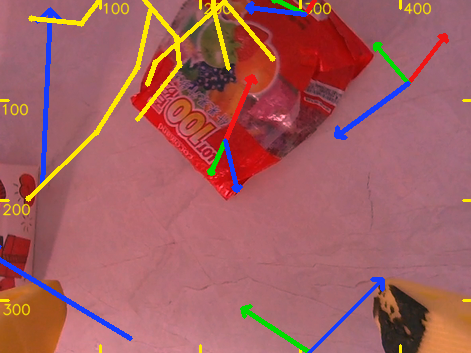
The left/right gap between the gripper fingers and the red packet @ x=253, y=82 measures 3 cm right.
